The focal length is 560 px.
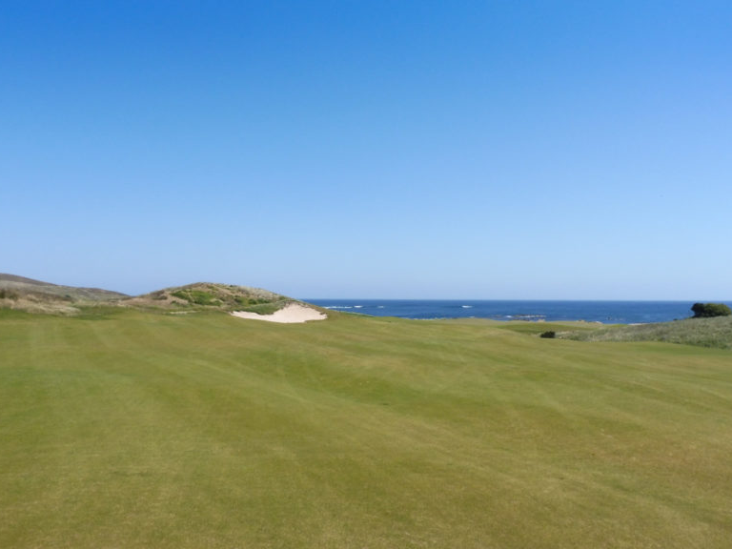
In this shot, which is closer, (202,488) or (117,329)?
(202,488)

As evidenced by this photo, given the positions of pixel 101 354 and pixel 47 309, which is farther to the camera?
pixel 47 309

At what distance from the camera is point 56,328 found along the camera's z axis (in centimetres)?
2595

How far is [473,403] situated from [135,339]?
15.7 meters

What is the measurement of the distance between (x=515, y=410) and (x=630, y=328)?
37.5 meters

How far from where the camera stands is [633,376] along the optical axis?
18246 mm

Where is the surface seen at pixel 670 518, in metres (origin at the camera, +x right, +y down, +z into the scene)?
(3.96, 3.19, 7.66)

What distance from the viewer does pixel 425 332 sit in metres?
31.4

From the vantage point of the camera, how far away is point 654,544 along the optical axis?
22.4 feet

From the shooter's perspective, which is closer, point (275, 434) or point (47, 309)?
point (275, 434)

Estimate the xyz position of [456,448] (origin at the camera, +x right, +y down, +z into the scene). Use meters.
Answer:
(1.65, 3.24, 10.57)

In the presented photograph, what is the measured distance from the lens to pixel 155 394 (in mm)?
13321

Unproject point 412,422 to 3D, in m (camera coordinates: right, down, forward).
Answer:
(1.01, 3.30, 12.56)

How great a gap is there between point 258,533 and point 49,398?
8.49m

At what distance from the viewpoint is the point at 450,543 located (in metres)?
6.41

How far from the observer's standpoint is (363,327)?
110 ft

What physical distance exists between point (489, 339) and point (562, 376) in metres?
9.60

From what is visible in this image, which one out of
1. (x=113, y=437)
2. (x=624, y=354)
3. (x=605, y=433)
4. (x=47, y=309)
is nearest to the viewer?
(x=113, y=437)

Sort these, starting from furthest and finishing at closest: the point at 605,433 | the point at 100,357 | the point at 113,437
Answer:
the point at 100,357, the point at 605,433, the point at 113,437

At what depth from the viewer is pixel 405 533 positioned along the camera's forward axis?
6606 mm

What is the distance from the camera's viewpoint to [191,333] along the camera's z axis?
2664 centimetres

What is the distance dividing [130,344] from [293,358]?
7323mm

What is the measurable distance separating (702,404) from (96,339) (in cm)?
2143
